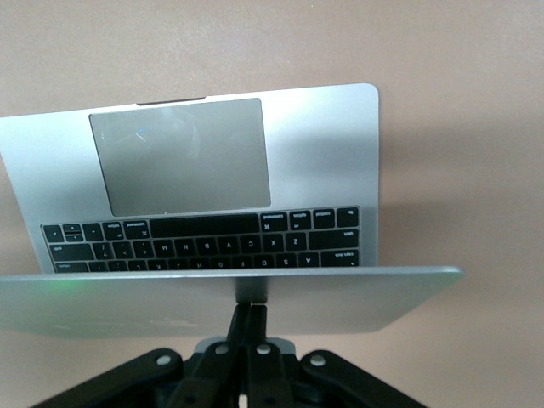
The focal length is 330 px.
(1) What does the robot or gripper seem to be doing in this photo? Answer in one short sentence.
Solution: The gripper seems to be at the edge of a laptop's lid, perhaps to open or close it.
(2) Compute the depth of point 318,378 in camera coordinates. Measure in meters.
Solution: 0.10
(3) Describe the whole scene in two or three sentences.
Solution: A silver device with black keys and a large touchpad sits partly open on a plain beige surface, seen from above and upside down. Its lid stretches across the view, and a black gripper reaches up from the bottom edge to meet it. Soft shadows fall on the surface to the right.
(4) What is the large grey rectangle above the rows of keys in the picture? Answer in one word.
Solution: Touchpad
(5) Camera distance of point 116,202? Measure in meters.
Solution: 0.27
